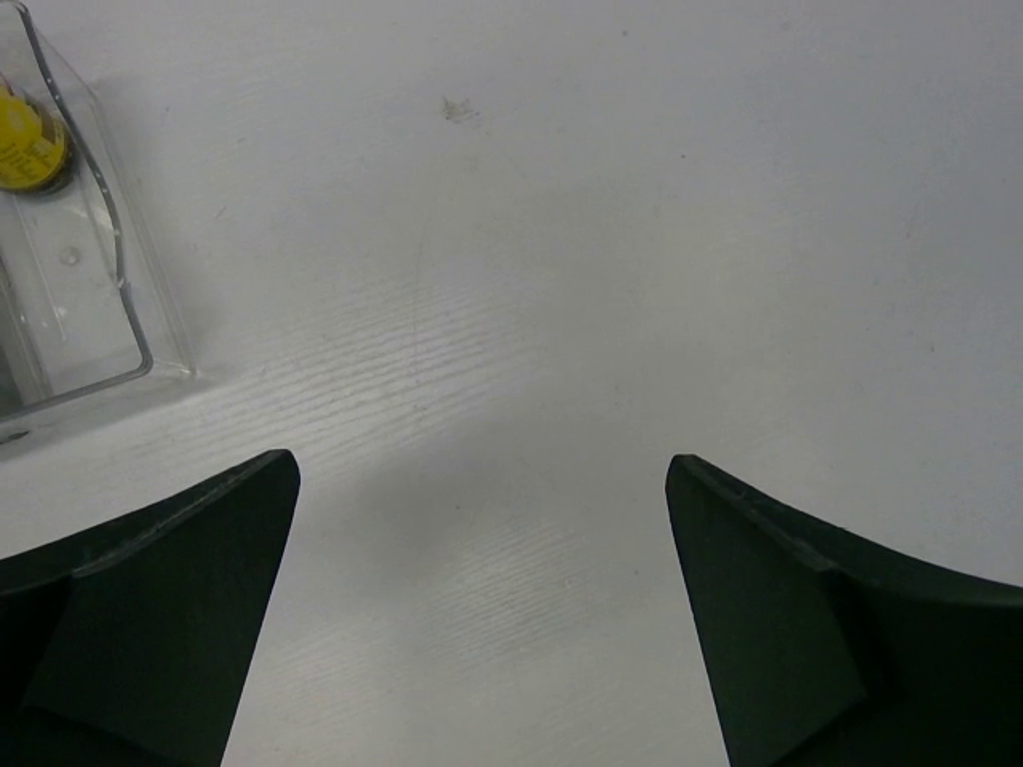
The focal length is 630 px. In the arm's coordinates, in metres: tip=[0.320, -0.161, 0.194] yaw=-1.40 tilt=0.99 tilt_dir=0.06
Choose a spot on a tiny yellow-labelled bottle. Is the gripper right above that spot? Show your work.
Tiny yellow-labelled bottle: at (37, 158)
Where the gripper would land: (441, 459)
Gap right in the image: about -0.182 m
Gap up in the image: about 0.132 m
Image right, in the arm's axes = (cos(yaw), sin(yaw)) = (cos(-1.40), sin(-1.40)) = (0.170, -0.985)
Image up, in the arm's axes = (-sin(yaw), cos(yaw)) = (0.985, 0.170)
Move = gap right * image right + gap up * image up = -0.182 * (0.170, -0.985) + 0.132 * (0.985, 0.170) = (0.099, 0.202) m
Goal = tip + move = (0.320, -0.161) + (0.099, 0.202) = (0.419, 0.041) m
Length of the move = sqrt(0.099^2 + 0.202^2) = 0.225 m
Lined up (within 0.02 m)? 0.225 >= 0.02, so no
